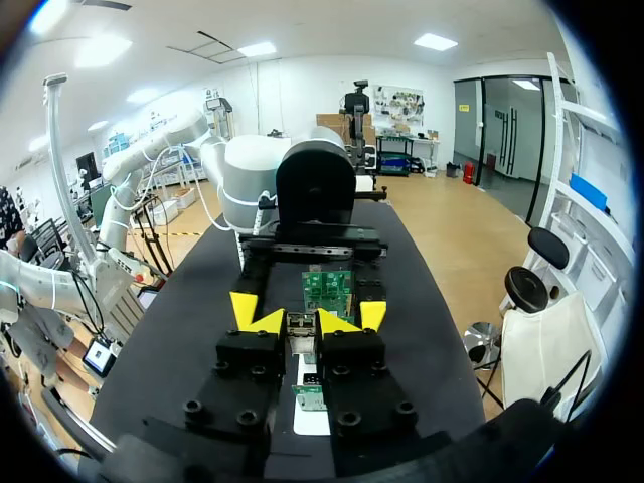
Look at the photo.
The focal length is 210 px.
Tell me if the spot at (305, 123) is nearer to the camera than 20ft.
Yes
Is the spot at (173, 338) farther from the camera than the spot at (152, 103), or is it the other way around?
The spot at (152, 103)
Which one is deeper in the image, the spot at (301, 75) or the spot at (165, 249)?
The spot at (301, 75)
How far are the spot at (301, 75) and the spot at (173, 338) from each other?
14.0ft
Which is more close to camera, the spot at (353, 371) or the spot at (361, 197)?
The spot at (353, 371)
